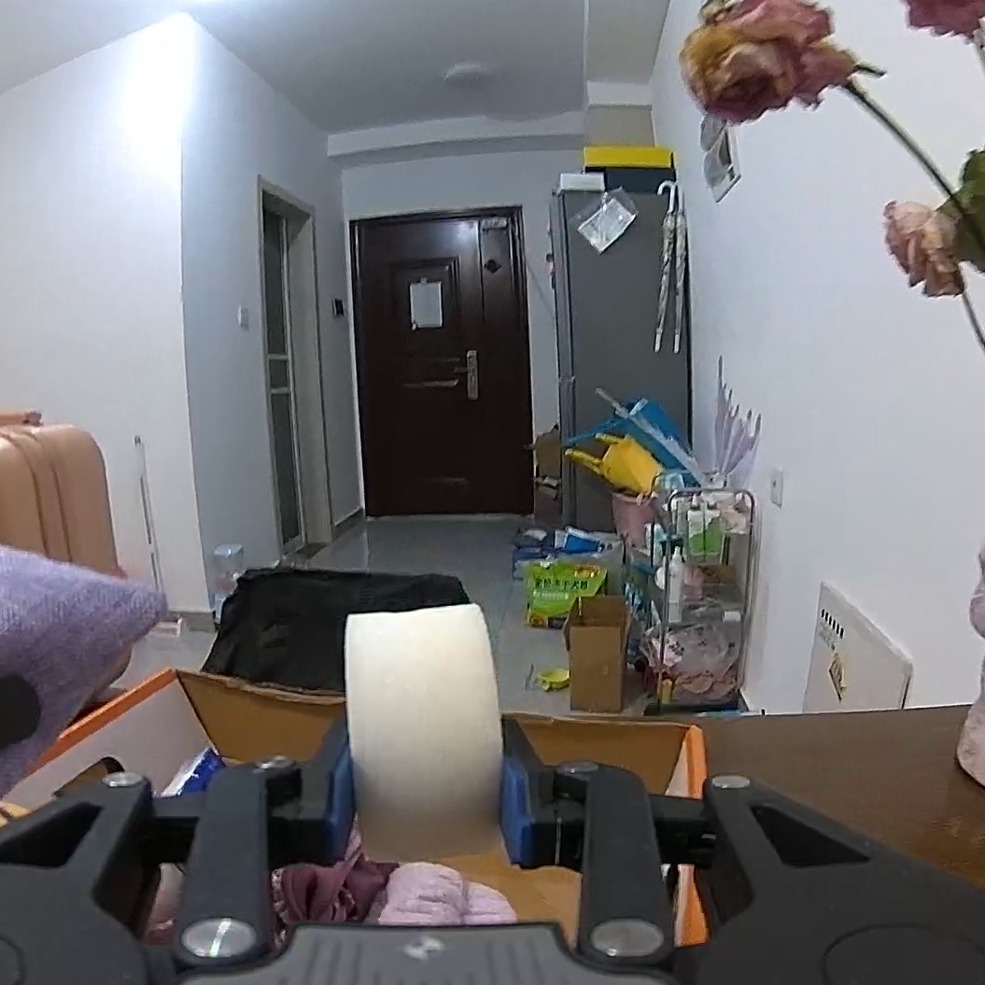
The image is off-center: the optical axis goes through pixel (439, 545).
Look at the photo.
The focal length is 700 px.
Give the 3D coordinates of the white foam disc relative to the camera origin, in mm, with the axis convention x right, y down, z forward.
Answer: (-1, 26, 120)
